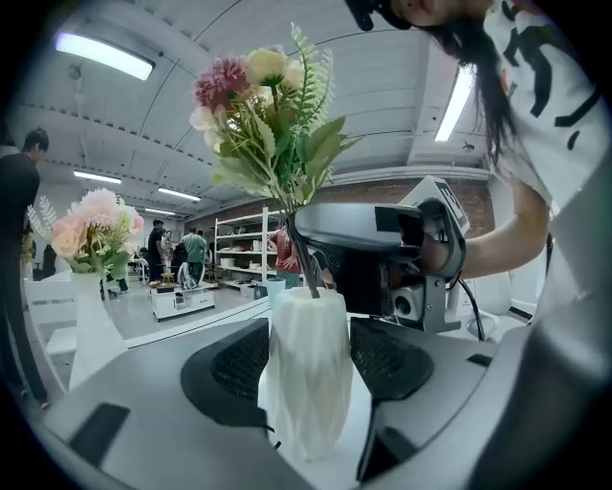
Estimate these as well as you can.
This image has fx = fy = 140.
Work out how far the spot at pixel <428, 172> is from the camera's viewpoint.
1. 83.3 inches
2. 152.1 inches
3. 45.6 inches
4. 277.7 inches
1. 83.3 inches

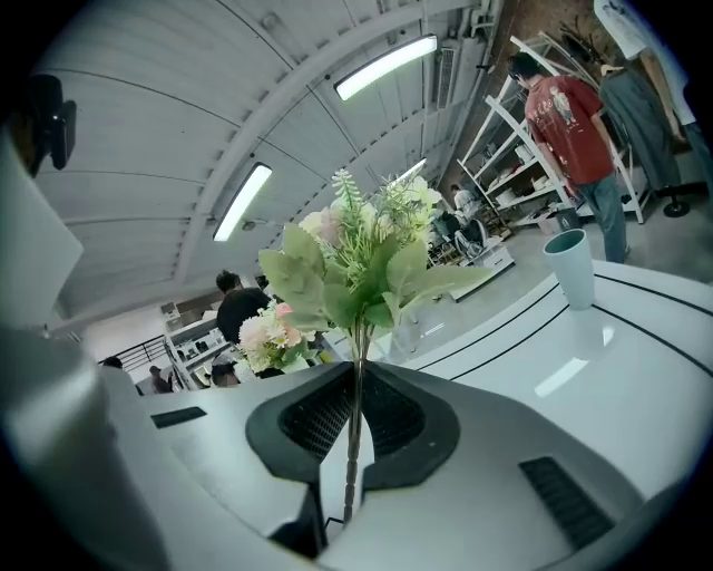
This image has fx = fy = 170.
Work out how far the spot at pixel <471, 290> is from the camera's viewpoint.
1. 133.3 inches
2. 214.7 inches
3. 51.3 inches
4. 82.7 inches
4. 82.7 inches

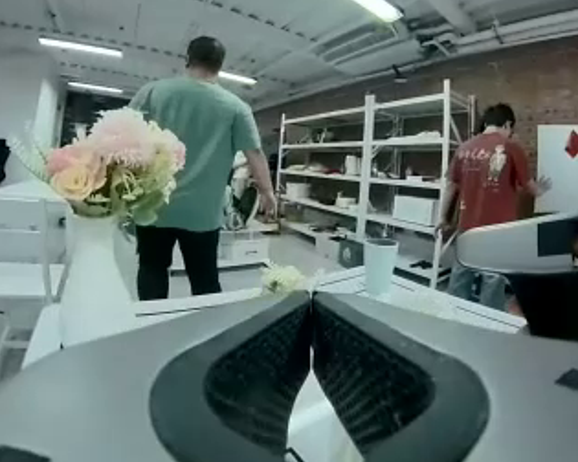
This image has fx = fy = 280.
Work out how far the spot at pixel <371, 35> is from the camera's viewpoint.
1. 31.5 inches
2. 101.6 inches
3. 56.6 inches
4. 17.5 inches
2. 101.6 inches

